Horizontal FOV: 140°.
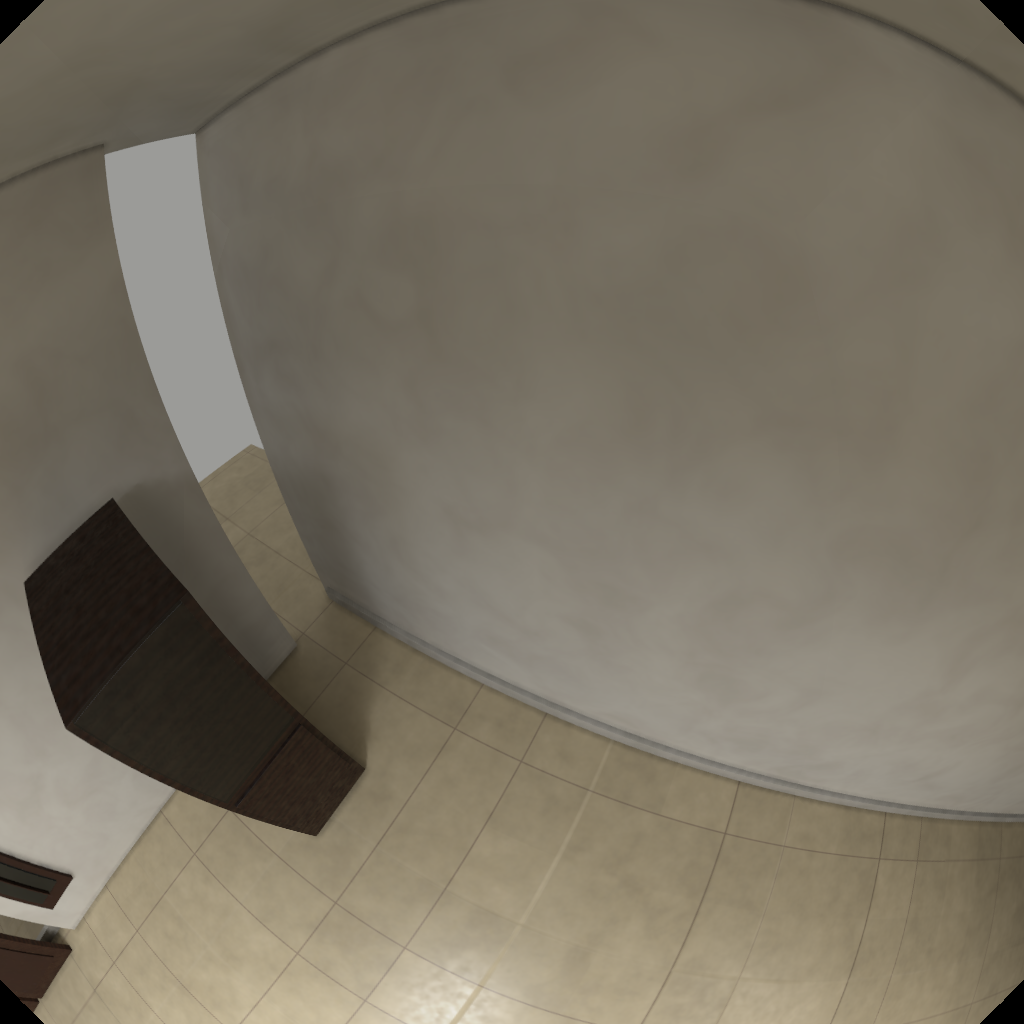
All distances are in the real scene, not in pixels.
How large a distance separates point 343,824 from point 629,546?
220.4cm

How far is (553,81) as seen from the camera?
56.7 cm

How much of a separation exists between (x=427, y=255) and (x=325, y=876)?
2908 millimetres

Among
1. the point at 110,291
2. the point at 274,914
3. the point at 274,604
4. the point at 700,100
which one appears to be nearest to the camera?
the point at 700,100

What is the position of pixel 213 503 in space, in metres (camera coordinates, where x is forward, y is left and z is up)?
(3.814, 3.306, 0.094)

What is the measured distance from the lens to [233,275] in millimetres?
1385

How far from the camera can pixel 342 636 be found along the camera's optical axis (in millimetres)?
2763

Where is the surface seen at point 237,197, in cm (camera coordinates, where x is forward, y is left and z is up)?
(109.7, 112.1, 128.4)

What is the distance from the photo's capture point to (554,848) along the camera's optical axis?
1760 millimetres

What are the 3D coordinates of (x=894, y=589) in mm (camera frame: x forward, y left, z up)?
(890, -1178, -239)

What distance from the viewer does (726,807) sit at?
6.051 feet

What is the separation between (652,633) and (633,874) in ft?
4.962

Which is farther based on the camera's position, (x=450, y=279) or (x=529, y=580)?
(x=529, y=580)

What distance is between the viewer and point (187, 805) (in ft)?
5.386

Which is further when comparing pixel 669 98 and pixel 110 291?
pixel 110 291

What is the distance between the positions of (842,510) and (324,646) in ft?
9.954

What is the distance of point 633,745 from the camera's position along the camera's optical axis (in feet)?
7.184

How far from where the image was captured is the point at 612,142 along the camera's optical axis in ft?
2.057

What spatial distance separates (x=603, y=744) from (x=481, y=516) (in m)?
1.684

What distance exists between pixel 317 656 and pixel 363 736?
0.709 metres

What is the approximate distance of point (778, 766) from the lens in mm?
1748

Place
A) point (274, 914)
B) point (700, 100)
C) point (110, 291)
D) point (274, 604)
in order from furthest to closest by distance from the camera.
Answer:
point (274, 604), point (274, 914), point (110, 291), point (700, 100)
